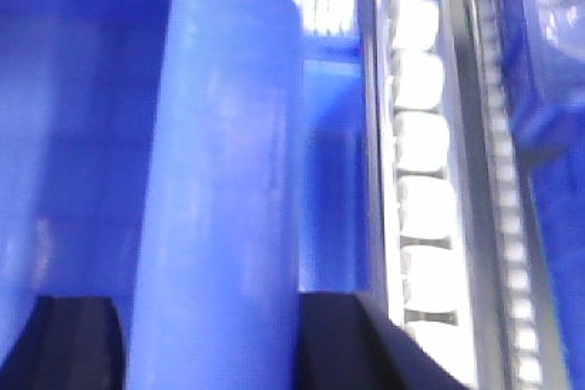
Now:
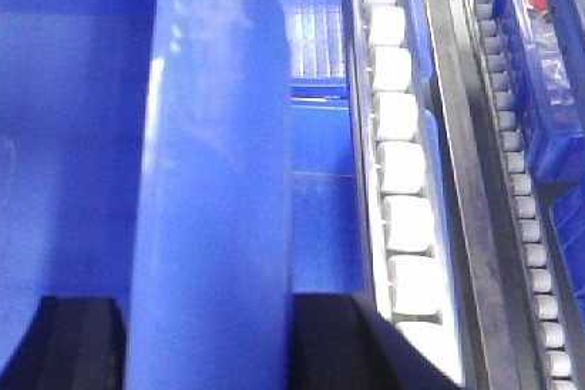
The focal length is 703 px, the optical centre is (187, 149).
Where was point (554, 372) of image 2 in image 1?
[517, 343]
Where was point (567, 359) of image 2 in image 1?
[531, 330]
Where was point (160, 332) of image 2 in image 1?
moved
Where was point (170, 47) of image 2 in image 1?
moved
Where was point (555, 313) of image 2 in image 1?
[524, 283]
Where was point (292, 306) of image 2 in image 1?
on the gripper
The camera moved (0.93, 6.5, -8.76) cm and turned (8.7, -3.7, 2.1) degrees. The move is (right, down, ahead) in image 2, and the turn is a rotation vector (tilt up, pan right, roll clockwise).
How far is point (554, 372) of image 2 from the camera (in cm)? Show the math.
Match in image 1: (517, 343)
Lens distortion: small
Without the rotation = (517, 343) rotated by (-8.7, 3.7, -2.1) degrees = (605, 459)
Shift in y = 459 - 372 = 87 px
Pixels from centre = 459 - 149 = 310 px
Depth = (focal length × move down - pixels from centre × move ahead) / shift = (703 × 6.5 - 310 × (-8.76)) / 87 = (4569.5 - (-2715.6)) / 87 = 7285.1 / 87 = 83.7 cm
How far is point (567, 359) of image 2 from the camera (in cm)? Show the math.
Match in image 1: (531, 330)
Lens distortion: small
Without the rotation = (531, 330) rotated by (-8.7, 3.7, -2.1) degrees = (619, 443)
Shift in y = 443 - 359 = 84 px
Pixels from centre = 443 - 149 = 294 px
Depth = (focal length × move down - pixels from centre × move ahead) / shift = (703 × 6.5 - 294 × (-8.76)) / 84 = (4569.5 - (-2575.44)) / 84 = 7144.94 / 84 = 85.1 cm
